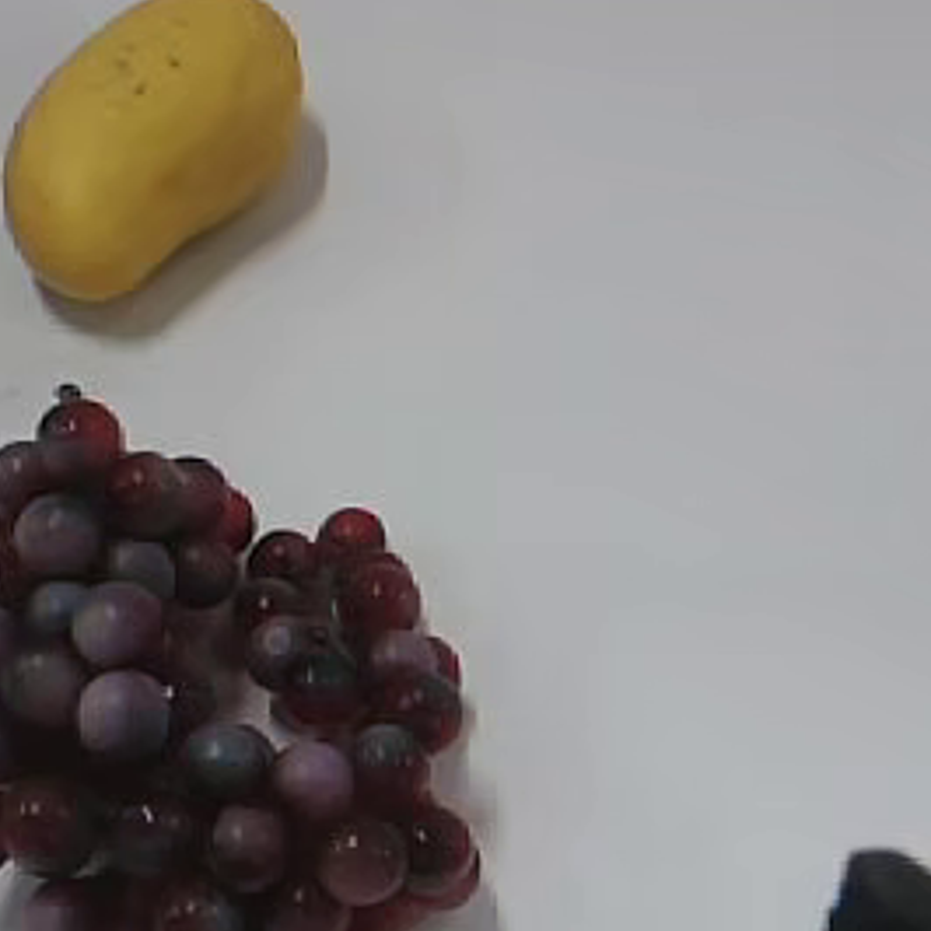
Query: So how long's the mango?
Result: approximately 9.9 cm
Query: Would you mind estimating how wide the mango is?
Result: approximately 5.9 cm
